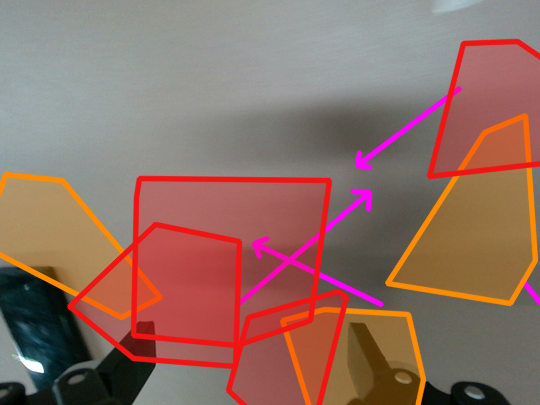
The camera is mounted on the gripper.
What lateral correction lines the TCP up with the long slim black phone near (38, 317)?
19.1 centimeters left

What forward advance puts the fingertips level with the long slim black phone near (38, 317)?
11.1 centimeters

